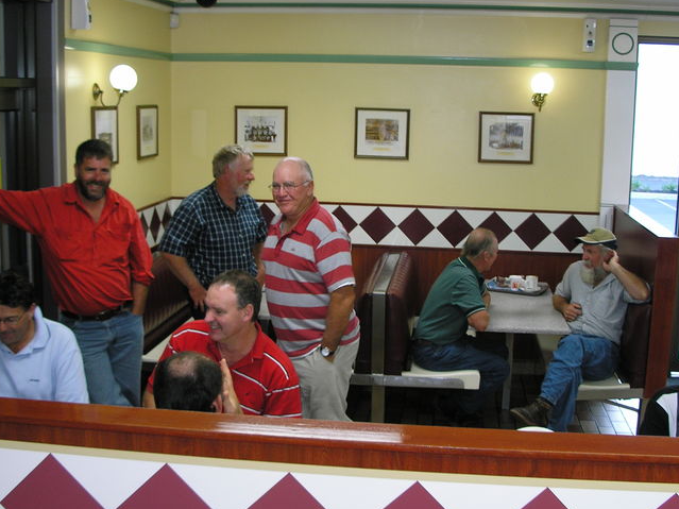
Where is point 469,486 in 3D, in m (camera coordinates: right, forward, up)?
(0.32, 2.41, -0.58)

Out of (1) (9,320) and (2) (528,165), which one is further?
(2) (528,165)

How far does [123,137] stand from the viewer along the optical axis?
21.8ft

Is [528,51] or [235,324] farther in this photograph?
[528,51]

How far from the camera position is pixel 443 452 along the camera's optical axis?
239cm

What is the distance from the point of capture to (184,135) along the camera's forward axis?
7746mm

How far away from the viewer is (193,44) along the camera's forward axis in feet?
25.1

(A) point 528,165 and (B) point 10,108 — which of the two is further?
(A) point 528,165

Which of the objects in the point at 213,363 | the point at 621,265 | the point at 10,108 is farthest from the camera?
the point at 621,265

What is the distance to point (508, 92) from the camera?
7.49 metres

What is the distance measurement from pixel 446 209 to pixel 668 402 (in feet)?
13.3

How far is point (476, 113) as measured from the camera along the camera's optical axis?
7.53m

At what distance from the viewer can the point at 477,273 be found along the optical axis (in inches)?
222

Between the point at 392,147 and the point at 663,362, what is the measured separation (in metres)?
2.84

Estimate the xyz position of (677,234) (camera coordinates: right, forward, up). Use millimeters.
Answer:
(2633, 7550, 157)

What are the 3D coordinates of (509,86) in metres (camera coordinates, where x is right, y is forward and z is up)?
(1.32, 7.49, 1.30)

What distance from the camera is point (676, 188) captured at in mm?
7599

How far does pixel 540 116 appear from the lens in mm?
7511

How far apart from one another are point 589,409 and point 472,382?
1.36 meters

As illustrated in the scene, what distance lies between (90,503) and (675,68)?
6294mm

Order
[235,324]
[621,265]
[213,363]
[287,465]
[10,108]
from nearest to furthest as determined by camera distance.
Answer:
[287,465]
[213,363]
[235,324]
[10,108]
[621,265]

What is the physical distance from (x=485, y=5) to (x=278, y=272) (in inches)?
152

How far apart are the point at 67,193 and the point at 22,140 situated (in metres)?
1.07
